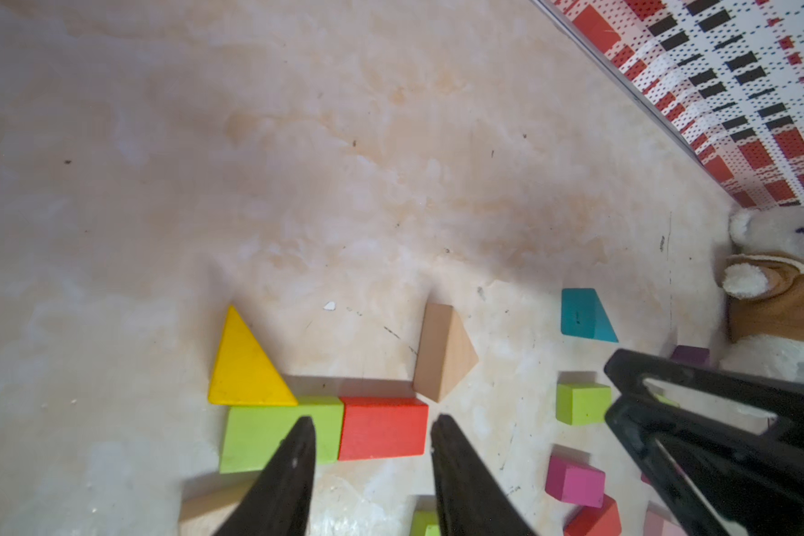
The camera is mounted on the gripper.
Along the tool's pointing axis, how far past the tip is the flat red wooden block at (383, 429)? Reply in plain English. Approx. 5.9 centimetres.
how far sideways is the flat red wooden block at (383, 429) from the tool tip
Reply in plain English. It's 0.6 centimetres right.
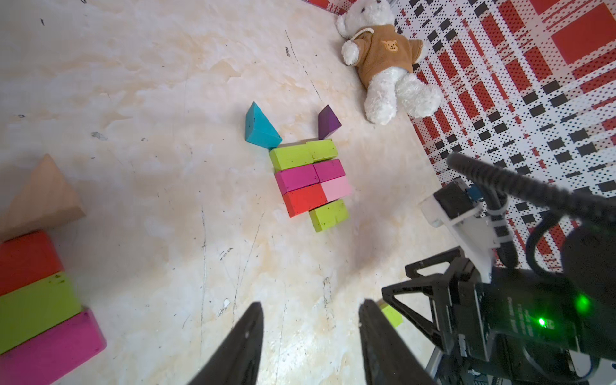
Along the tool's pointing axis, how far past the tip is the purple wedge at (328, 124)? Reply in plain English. Approx. 30.3 centimetres.
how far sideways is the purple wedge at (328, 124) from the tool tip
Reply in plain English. It's 2.8 centimetres right.
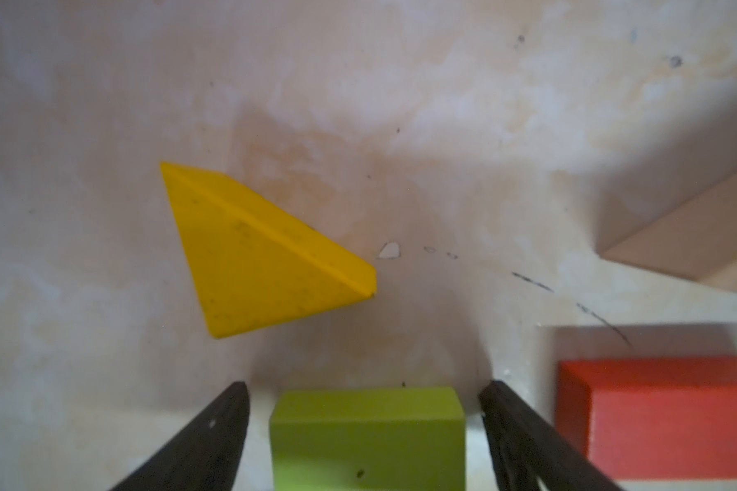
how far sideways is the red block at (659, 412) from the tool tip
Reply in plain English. It's 8.5 centimetres right.
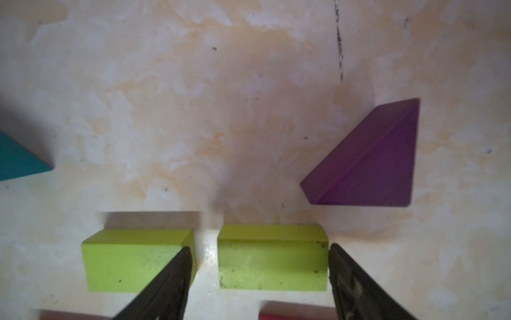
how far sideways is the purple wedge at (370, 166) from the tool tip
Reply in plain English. It's 4.6 centimetres right.
